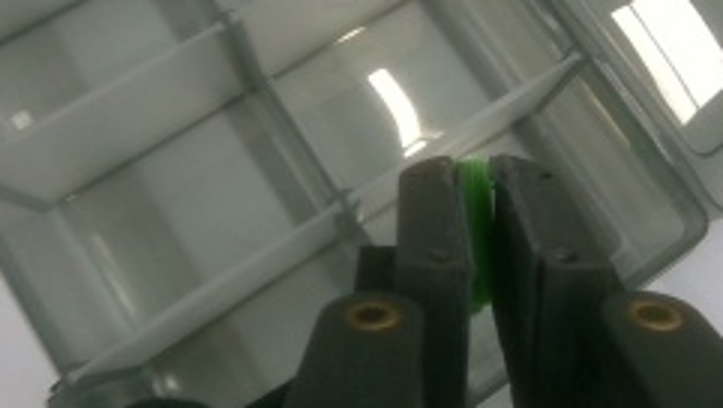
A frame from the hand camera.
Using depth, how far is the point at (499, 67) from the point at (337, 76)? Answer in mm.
Looks like 46 millimetres.

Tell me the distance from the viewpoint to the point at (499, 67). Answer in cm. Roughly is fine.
Maybe 18 centimetres.

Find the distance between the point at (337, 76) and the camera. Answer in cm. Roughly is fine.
18 centimetres or so.

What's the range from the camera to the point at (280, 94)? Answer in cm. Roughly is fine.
I'd say 18 centimetres.

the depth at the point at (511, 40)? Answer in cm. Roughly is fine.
18 centimetres from the camera.

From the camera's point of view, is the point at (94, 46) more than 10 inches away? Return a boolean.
False

